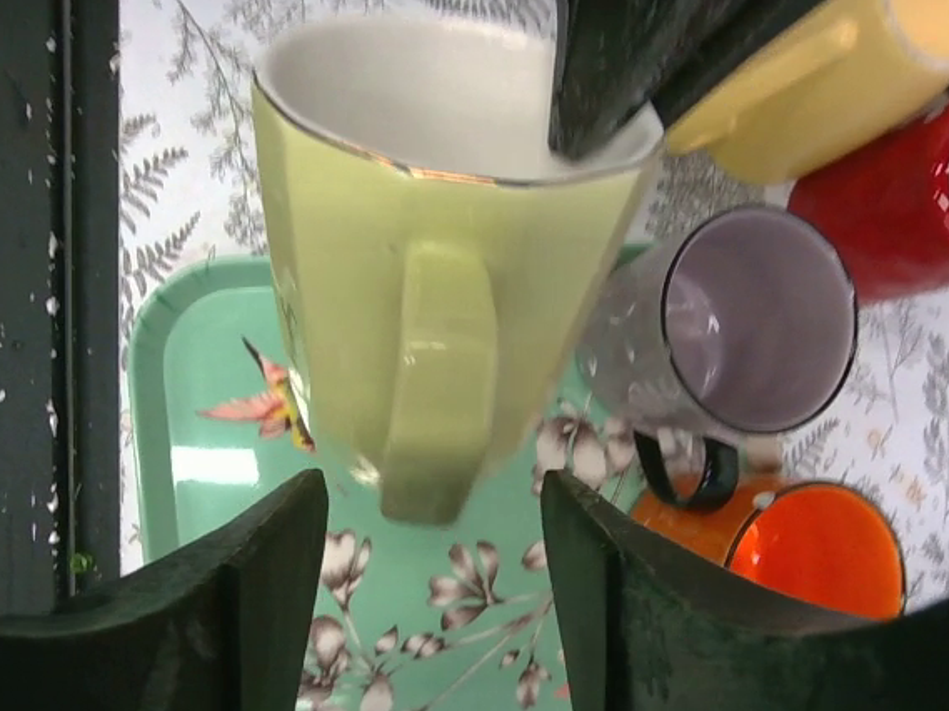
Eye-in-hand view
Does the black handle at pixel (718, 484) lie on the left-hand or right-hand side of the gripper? right
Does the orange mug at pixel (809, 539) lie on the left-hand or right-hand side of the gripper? right
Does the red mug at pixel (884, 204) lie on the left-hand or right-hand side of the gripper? right
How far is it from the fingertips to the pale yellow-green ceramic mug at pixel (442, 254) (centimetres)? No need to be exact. 6
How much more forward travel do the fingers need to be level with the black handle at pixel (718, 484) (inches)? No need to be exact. 2
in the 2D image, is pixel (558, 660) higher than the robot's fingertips no
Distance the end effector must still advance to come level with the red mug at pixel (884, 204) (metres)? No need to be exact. 0.18
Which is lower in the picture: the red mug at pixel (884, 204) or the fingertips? the fingertips
